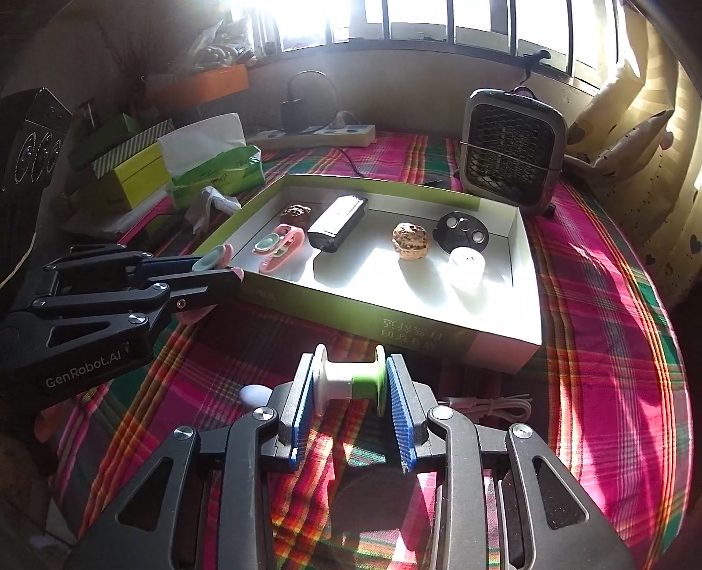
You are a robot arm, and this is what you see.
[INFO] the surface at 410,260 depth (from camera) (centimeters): 20.8
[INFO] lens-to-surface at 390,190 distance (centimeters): 23.7
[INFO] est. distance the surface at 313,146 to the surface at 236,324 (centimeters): 38.3
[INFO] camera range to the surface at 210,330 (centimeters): 17.9
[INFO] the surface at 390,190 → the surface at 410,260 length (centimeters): 7.7
